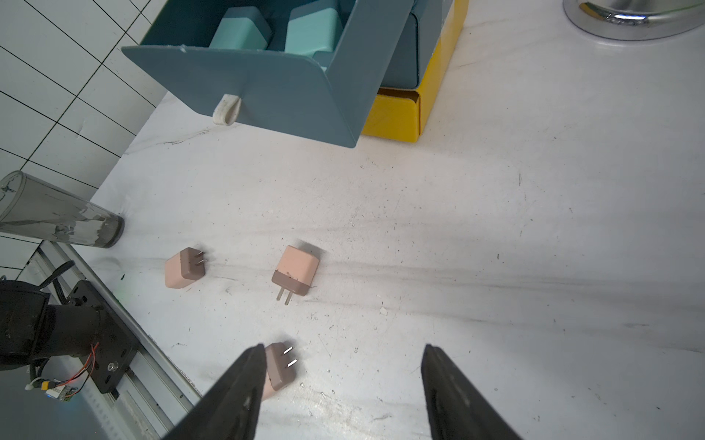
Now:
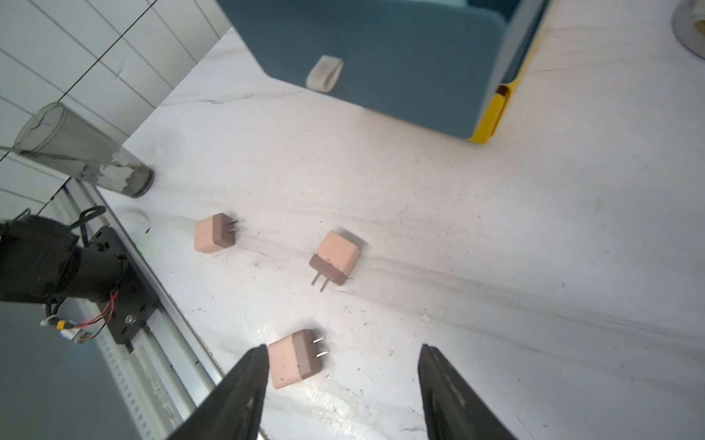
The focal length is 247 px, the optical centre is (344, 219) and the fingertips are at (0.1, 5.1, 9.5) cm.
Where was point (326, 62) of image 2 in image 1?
[226, 100]
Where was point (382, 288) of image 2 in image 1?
[342, 291]
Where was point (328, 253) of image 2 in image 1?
[287, 268]
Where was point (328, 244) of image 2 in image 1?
[286, 259]
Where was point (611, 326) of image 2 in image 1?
[542, 286]
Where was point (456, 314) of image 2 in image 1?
[409, 301]
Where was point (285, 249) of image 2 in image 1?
[252, 270]
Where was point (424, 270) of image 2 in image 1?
[378, 267]
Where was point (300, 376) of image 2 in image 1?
[272, 388]
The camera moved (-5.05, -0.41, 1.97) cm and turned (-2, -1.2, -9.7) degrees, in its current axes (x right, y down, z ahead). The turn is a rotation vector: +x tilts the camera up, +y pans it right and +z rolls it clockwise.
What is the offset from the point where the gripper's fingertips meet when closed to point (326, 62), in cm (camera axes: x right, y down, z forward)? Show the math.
In image 1: (226, 100)
Lens distortion: small
Corrected for the turn = (226, 100) rotated by (2, 1.2, 9.7) degrees = (253, 72)
Parallax in x = 253 − 326 = -73 px
Pixels from centre = 253 − 344 = -91 px
Depth = (focal length × move right − pixels from centre × move ahead) ÷ parallax = (247 × (-5.05) − (-91) × 1.97) ÷ (-73) = (-1247.35 − (-179.27)) ÷ (-73) = -1068.08 ÷ (-73) = 14.6 cm
Right of the camera ≈ -1.0 cm
Down from the camera ≈ -8.6 cm
From the fingertips = (right, down, depth) − fingertips = (-1.0, -8.6, 14.6) − (0.1, 5.1, 9.5) = (-1.1, -13.7, 5.1) cm
Would closing now pinch that exact spot? no
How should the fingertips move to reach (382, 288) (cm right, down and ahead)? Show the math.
In image 1: (342, 291)
Lens distortion: small
Corrected for the turn = (342, 291) rotated by (2, 1.2, 9.7) degrees = (336, 281)
Parallax in x = 336 − 382 = -46 px
Pixels from centre = 336 − 344 = -8 px
Depth = (focal length × move right − pixels from centre × move ahead) ÷ parallax = (247 × (-5.05) − (-8) × 1.97) ÷ (-46) = (-1247.35 − (-15.76)) ÷ (-46) = -1231.59 ÷ (-46) = 26.8 cm
Right of the camera ≈ 4.1 cm
Down from the camera ≈ 6.9 cm
From the fingertips = (right, down, depth) − fingertips = (4.1, 6.9, 26.8) − (0.1, 5.1, 9.5) = (4.0, 1.8, 17.3) cm
Would closing now pinch that exact spot? no
